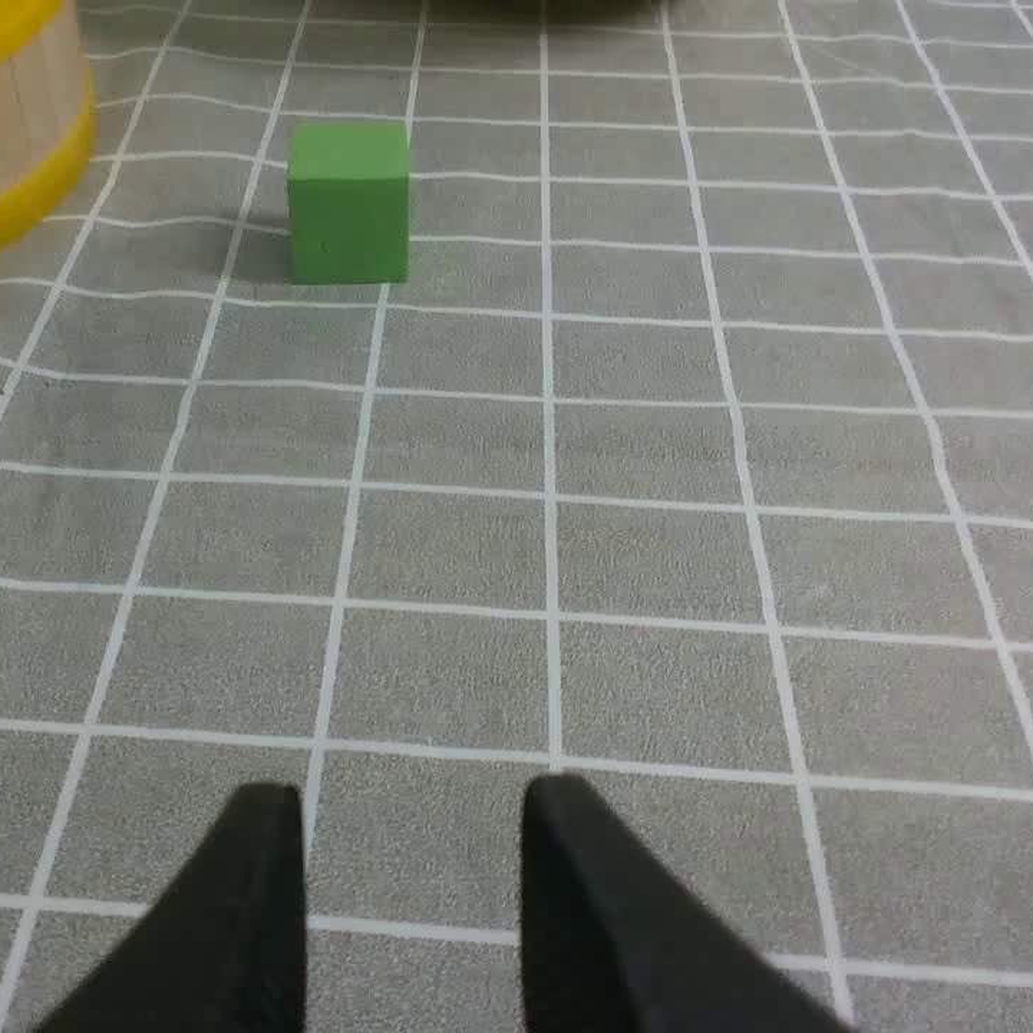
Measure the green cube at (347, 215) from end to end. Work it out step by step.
Real size ≈ 4.6 cm
Edge pixels: (347, 121), (347, 284)
Apparent size = 284 - 121 = 163 px
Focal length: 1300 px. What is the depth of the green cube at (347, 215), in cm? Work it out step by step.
Distance = focal length · real size / apparent size = 1300 · 4.6 / 163 = 36.7 cm
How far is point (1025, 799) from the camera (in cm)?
24.5
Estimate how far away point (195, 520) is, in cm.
30.2
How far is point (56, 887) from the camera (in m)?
0.23
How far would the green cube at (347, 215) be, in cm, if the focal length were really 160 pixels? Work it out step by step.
Distance = focal length · real size / apparent size = 160 · 4.6 / 163 = 4.5 cm
